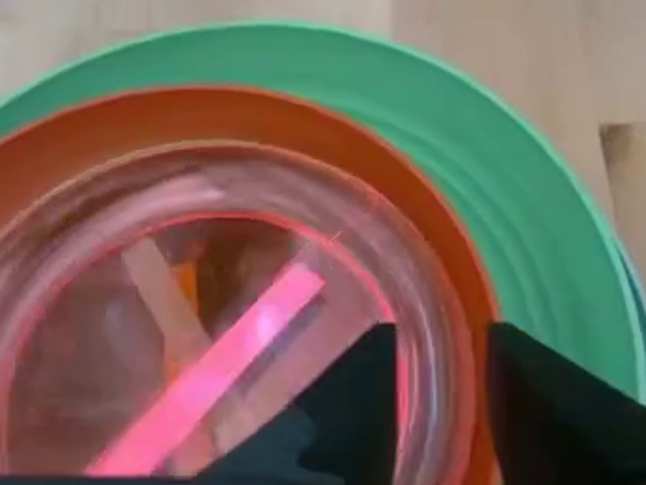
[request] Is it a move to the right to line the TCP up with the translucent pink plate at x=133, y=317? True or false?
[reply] False
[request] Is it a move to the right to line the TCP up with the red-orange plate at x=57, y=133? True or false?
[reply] False
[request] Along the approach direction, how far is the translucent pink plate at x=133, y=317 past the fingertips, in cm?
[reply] 7.7 centimeters in the pointing direction.
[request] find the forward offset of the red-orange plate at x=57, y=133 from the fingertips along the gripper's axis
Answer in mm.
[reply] Close to 105 millimeters.
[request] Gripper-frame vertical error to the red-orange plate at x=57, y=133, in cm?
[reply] It's 2.4 centimeters up.
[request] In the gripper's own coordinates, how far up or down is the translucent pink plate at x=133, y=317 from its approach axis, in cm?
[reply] It's 2.9 centimeters down in the gripper's frame.
